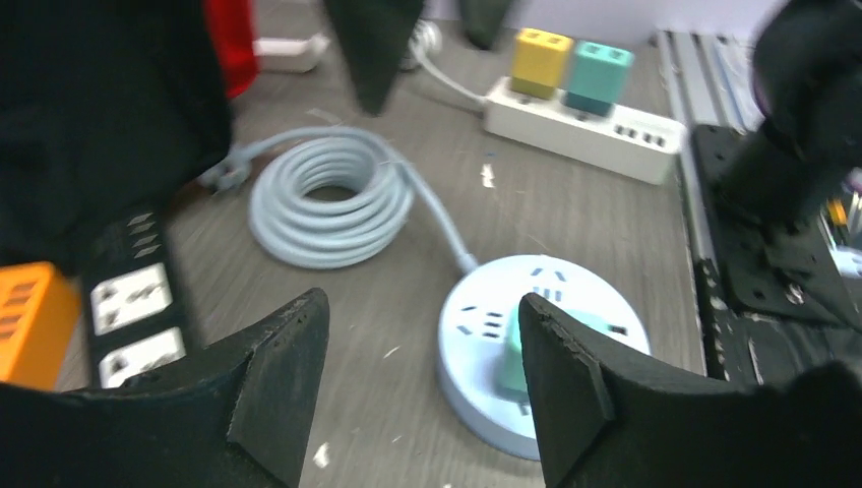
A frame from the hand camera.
To spot the teal plug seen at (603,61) near the beginning of an edge-to-edge sweep of the photo, should the sweep begin at the left or right edge?
Right.

Suppose a radar at the camera lens pinged once. Would the echo off the teal plug arrive before the echo off the round white socket hub?
No.

If the teal plug is ranked as more distant from the camera than the round white socket hub, is that ranking correct or wrong?
Correct.

Which sideways error, right or left from the camera's view, does the gripper have when the teal plug is the reference?
Left.

